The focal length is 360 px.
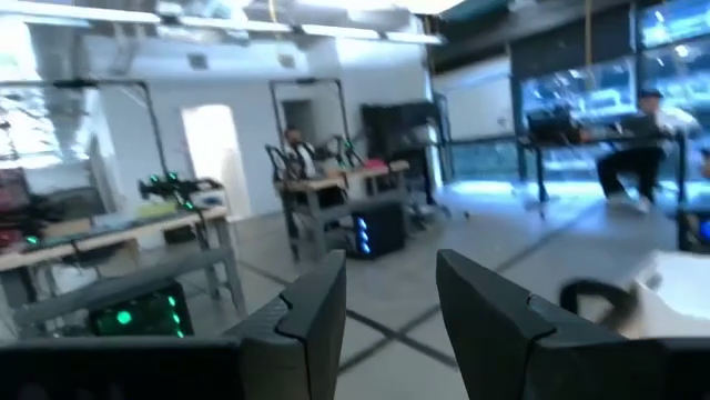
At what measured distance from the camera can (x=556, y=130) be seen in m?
3.874

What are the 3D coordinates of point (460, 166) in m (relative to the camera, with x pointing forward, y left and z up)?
(5.466, -1.555, 0.567)

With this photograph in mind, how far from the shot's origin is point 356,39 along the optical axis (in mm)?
5122

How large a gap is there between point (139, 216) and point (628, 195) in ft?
15.165

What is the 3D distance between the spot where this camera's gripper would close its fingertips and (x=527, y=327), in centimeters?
5.2

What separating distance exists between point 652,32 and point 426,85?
9.376ft

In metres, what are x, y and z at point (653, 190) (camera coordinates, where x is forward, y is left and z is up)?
(3.609, -2.999, 0.131)

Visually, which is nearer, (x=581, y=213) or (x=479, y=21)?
(x=581, y=213)

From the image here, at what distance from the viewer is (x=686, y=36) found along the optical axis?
12.533 feet

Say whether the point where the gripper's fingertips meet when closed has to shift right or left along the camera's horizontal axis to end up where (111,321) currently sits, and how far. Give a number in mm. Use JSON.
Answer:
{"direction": "left", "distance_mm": 1438}

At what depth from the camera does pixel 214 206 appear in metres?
2.564

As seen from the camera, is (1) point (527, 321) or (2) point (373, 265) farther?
(2) point (373, 265)

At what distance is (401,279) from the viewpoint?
290.1cm

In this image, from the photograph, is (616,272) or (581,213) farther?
(581,213)

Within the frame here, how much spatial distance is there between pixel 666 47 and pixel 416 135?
284.0cm

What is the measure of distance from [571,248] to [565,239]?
229mm

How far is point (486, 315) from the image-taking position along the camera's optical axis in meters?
0.074

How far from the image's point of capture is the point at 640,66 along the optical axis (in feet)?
13.254

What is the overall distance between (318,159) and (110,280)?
2.015 meters

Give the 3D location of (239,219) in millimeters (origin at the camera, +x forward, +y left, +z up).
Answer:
(4867, 1621, -217)

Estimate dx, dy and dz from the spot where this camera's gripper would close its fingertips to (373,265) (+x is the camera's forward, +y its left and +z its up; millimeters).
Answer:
(3216, -125, -548)

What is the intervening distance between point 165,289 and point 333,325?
98.32 inches

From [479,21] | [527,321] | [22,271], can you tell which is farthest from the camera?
[479,21]

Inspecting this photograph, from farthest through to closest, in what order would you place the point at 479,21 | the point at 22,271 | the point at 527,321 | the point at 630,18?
the point at 479,21
the point at 630,18
the point at 22,271
the point at 527,321

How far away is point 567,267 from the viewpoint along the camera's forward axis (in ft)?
8.531

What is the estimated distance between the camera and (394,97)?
5477 millimetres

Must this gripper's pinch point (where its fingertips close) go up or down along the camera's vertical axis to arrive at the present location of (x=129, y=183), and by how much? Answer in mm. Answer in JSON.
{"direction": "up", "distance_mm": 211}
